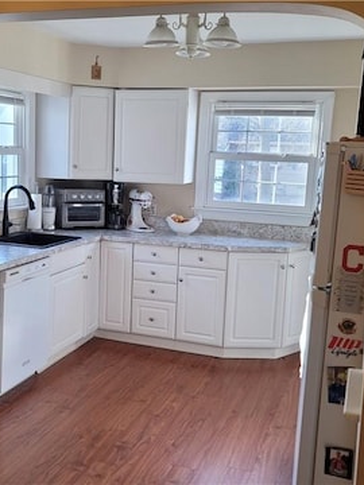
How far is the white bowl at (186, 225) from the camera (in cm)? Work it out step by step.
Edge pixels: (165, 220), (202, 222)
Real span ≈ 30.0 cm
Apparent span = √((202 - 165)² + (222 - 220)²) = 37 px
Focal length ≈ 640 px
Depth = focal length · real span / apparent span = 640 · 30.0 / 37 = 518.9 cm
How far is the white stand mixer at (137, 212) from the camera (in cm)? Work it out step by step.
Edge pixels: (141, 190), (139, 231)
Real span ≈ 35.1 cm
Apparent span = √((141 - 139)² + (231 - 190)²) = 41 px
Depth = focal length · real span / apparent span = 640 · 35.1 / 41 = 547.9 cm
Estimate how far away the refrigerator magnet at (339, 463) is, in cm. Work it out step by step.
Edge pixels: (339, 446), (339, 478)
Real span ≈ 13.5 cm
Apparent span = 478 - 446 = 32 px
Depth = focal length · real span / apparent span = 640 · 13.5 / 32 = 270.0 cm
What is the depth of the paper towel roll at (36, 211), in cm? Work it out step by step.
Edge pixels: (34, 193), (34, 231)
Real span ≈ 30.0 cm
Apparent span = 231 - 193 = 38 px
Depth = focal length · real span / apparent span = 640 · 30.0 / 38 = 505.3 cm
